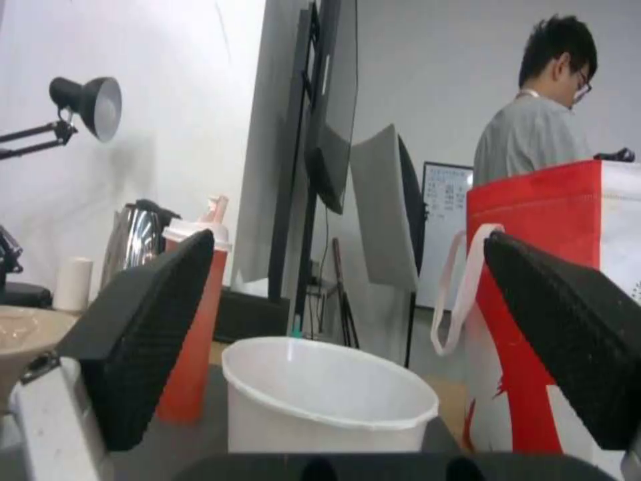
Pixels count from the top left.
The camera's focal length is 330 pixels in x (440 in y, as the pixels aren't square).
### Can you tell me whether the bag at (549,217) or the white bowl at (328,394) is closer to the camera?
The bag is closer.

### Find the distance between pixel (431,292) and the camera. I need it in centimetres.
Around 270.5 centimetres.

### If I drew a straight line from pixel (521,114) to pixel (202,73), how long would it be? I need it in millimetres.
The distance is about 1003 millimetres.

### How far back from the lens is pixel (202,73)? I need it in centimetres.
It's about 95.2 centimetres away.

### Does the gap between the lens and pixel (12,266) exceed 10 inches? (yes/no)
Yes

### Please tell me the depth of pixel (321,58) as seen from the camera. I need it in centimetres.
Its depth is about 86.7 centimetres.

